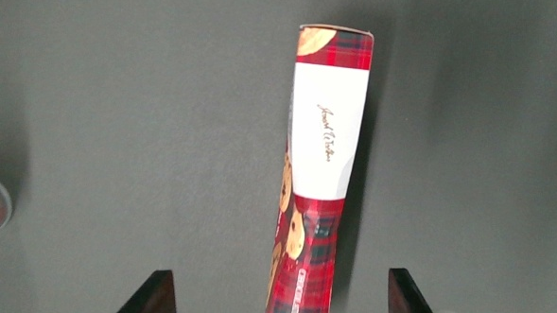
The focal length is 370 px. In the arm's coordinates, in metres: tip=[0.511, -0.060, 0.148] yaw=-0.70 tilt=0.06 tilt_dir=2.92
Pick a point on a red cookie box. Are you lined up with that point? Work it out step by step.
Red cookie box: at (322, 203)
Spot straight below the gripper: (288, 227)
Offset right in the image: about 0.020 m
Offset up in the image: about 0.017 m
Image right, in the arm's axes = (cos(yaw), sin(yaw)) = (cos(-0.70), sin(-0.70)) = (0.765, -0.644)
Image up, in the arm's axes = (-sin(yaw), cos(yaw)) = (0.644, 0.765)
Move = offset right * image right + offset up * image up = 0.020 * (0.765, -0.644) + 0.017 * (0.644, 0.765) = (0.026, 0.000) m
New position = tip + move = (0.511, -0.060) + (0.026, 0.000) = (0.537, -0.060) m
Distance to move = sqrt(0.026^2 + 0.000^2) = 0.026 m
Lined up (within 0.02 m)? 0.026 >= 0.02, so no
